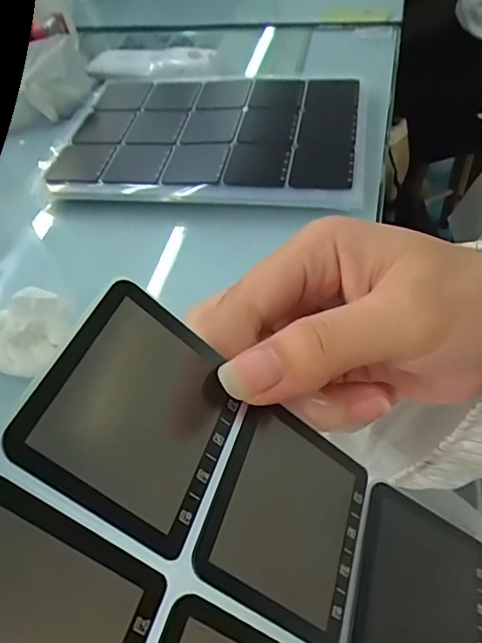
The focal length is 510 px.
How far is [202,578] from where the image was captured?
124mm

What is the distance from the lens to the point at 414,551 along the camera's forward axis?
0.17 metres

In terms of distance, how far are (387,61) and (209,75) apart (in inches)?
8.75

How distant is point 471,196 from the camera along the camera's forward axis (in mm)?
753

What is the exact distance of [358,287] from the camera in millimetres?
169

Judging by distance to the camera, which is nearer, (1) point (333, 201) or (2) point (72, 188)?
(1) point (333, 201)

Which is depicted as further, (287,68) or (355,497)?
(287,68)

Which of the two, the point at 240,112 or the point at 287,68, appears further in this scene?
the point at 287,68

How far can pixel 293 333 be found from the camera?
15.2 centimetres

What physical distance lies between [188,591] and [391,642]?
2.63 inches

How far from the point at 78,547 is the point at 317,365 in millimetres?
78

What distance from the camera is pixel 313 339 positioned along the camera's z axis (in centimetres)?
14.9

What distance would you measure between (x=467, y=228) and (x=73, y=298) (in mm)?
617

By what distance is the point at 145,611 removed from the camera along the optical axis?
0.11m

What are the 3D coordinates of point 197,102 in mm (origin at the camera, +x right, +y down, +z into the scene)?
(-43, -213, 501)

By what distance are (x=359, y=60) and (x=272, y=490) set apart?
0.62 metres

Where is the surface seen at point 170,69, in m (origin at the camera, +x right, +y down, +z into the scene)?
(-0.079, -0.281, 0.574)

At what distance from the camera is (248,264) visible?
0.44m

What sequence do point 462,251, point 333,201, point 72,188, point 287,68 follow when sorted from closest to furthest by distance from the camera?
point 462,251
point 333,201
point 72,188
point 287,68

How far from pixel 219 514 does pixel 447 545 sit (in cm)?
8.8

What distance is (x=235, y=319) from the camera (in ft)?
0.52

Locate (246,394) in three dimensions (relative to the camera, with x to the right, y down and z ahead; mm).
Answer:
(2, 21, 145)

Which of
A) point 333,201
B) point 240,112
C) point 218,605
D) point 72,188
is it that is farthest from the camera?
point 240,112
